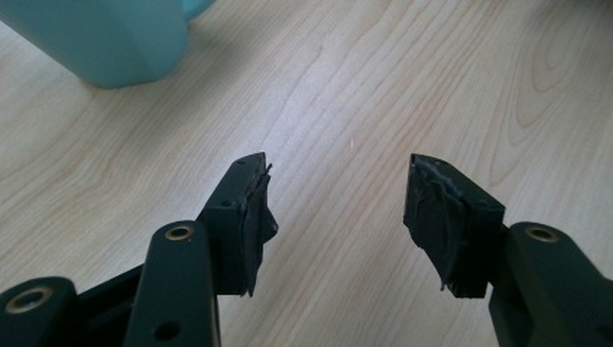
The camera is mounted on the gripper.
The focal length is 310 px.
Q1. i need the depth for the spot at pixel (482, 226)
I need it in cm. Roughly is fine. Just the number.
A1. 7

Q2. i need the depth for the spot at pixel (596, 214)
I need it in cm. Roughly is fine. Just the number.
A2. 18

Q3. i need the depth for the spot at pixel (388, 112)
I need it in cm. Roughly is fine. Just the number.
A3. 19

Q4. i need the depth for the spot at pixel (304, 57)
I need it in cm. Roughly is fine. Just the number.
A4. 19

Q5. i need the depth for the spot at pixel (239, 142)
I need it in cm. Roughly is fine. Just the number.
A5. 17

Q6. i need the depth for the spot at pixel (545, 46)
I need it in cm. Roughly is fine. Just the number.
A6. 21

